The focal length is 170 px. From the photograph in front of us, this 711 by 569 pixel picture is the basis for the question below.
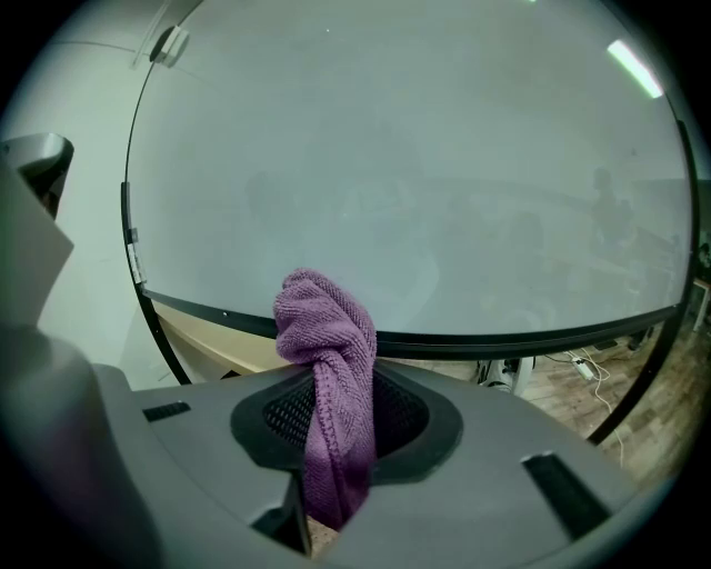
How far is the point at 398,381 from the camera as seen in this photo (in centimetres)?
8.2

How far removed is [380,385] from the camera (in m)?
0.090

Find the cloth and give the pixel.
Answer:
[328, 378]
